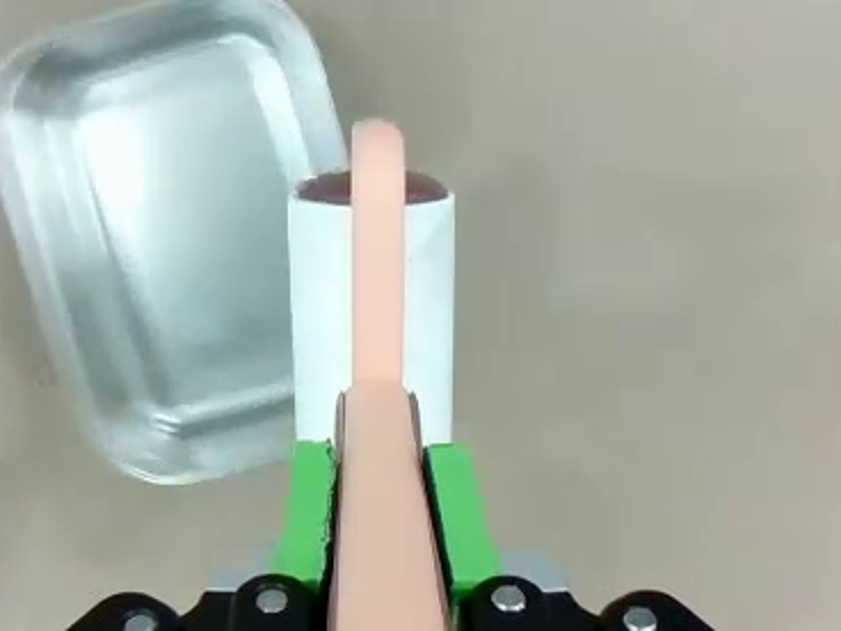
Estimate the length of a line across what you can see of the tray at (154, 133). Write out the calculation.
Physical size ≈ 19.0 cm
Edges: (127, 11), (258, 463)
Size in pixels = √((258 − 127)² + (463 − 11)²) = 471 px
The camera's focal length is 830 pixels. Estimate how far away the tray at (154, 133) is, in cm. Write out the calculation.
Depth = focal length × physical size ÷ size in pixels = 830 × 19.0 ÷ 471 = 33.5 cm
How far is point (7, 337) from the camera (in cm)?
36.6
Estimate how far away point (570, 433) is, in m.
0.410
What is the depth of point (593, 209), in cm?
39.6
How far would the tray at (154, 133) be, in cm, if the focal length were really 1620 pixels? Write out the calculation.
Depth = focal length × physical size ÷ size in pixels = 1620 × 19.0 ÷ 471 = 65.4 cm
